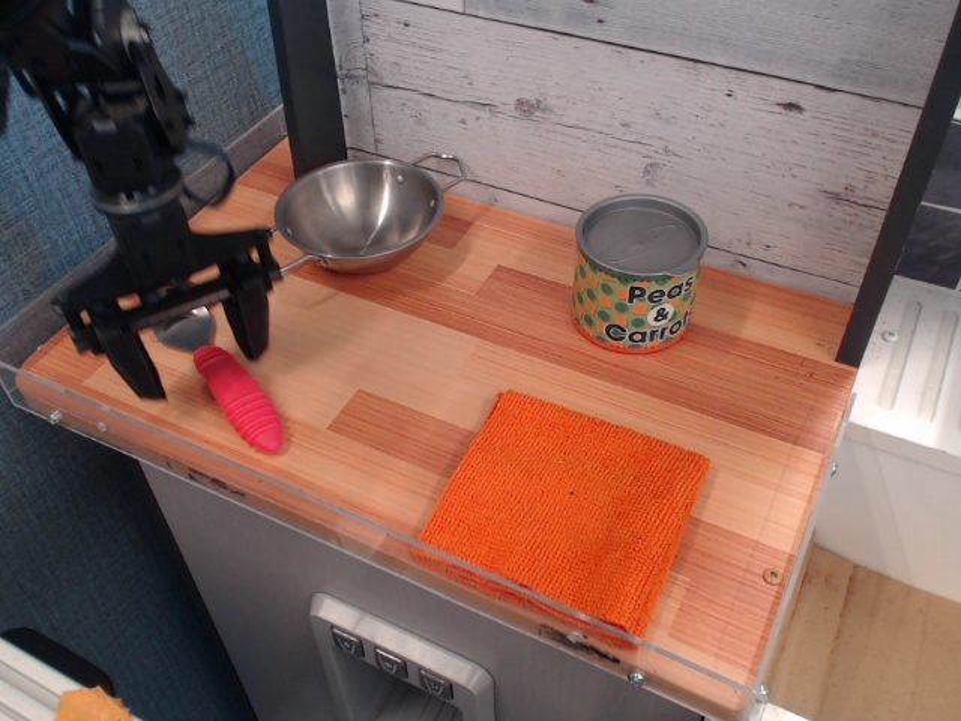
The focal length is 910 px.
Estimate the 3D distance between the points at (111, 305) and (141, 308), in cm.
1.6
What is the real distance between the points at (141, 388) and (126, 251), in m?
0.07
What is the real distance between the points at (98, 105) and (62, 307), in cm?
9.1
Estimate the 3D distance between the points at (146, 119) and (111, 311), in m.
0.10
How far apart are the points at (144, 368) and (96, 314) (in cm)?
3.4
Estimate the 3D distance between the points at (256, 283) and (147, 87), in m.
0.11
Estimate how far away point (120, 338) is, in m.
0.42
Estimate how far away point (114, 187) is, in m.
0.39
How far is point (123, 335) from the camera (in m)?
0.42
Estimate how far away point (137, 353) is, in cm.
42.9
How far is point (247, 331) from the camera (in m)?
0.46
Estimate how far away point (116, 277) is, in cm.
42.3
